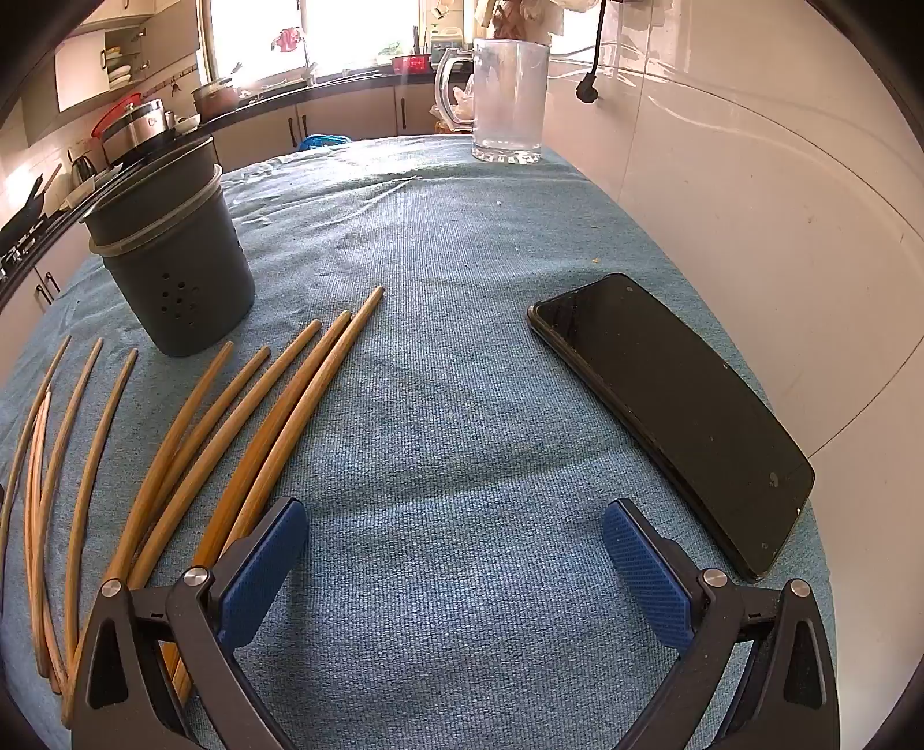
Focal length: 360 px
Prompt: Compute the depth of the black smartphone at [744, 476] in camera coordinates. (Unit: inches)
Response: 4.2

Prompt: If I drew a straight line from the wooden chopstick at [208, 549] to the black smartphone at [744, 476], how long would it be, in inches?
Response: 8.2

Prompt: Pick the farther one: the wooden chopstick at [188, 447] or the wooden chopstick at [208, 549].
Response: wooden chopstick at [188, 447]

